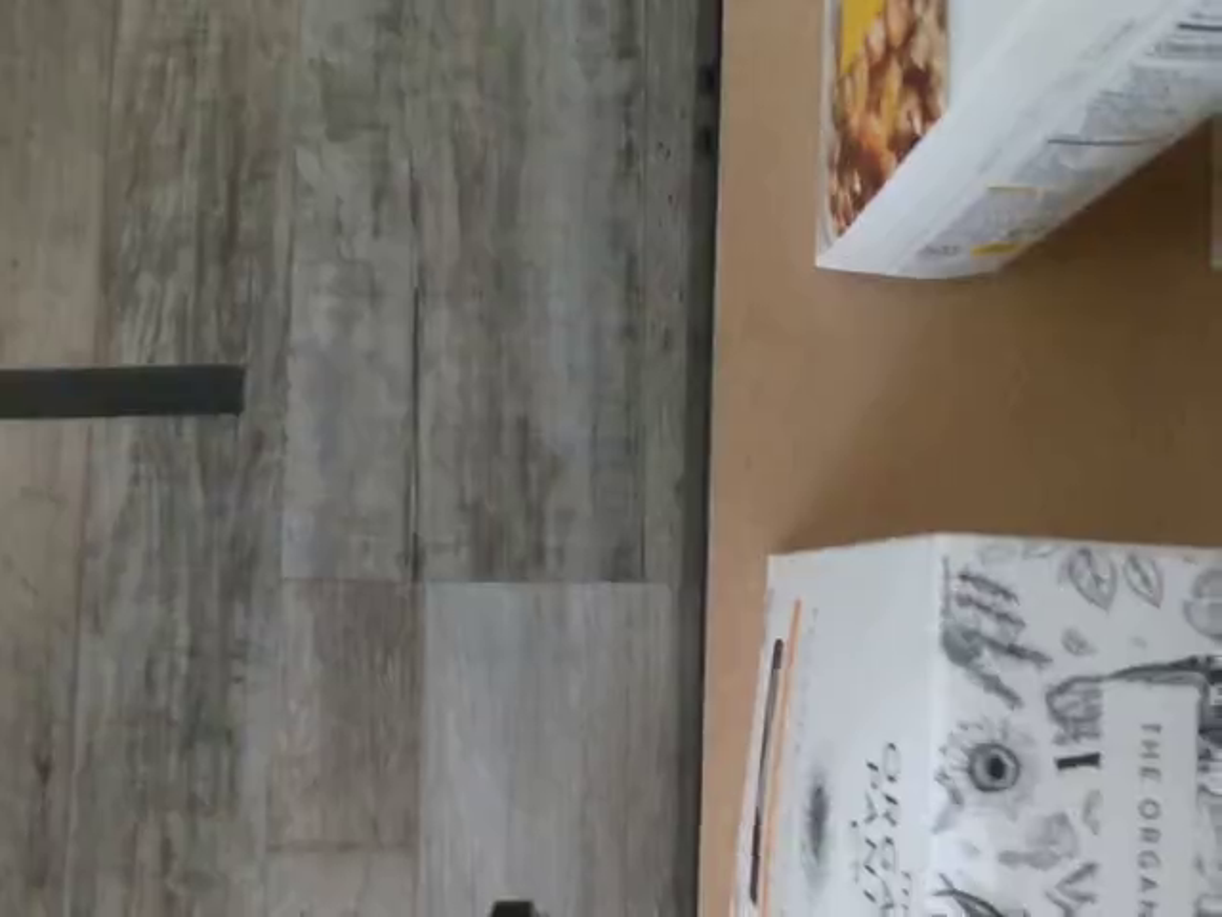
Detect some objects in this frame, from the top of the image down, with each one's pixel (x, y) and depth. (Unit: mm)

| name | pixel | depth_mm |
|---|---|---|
| white cardboard box | [959, 134] | 249 |
| white cardboard box | [957, 726] | 177 |

